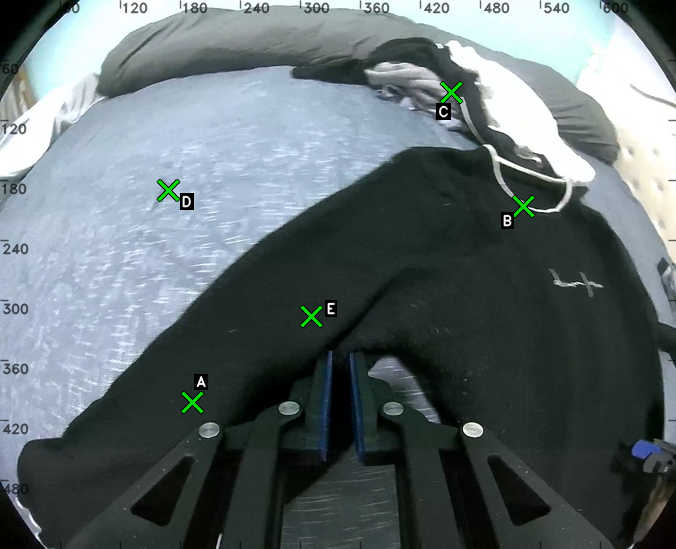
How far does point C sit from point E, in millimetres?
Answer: 426
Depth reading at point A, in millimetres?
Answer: 101
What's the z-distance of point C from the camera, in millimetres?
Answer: 306
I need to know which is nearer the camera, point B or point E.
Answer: point E
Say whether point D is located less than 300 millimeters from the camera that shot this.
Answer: Yep
